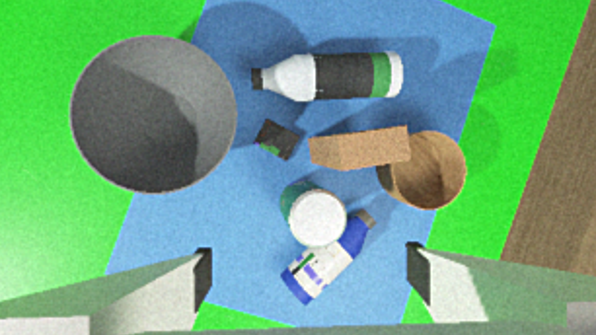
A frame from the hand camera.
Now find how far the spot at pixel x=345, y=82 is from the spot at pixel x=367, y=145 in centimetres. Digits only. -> 13.5
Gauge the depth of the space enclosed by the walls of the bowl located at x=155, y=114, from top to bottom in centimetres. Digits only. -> 8.6
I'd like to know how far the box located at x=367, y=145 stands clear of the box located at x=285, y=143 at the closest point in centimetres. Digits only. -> 1.3
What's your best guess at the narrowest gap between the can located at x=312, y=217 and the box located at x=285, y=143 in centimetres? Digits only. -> 3.1
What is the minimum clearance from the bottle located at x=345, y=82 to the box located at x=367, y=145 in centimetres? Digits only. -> 4.5
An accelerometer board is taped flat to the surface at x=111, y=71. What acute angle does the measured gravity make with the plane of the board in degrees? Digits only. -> 26
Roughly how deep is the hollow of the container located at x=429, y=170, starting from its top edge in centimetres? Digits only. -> 6.1
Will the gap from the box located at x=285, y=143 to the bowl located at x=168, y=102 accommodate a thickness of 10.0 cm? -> No
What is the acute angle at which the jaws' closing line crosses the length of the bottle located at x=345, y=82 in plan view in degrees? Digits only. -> 3
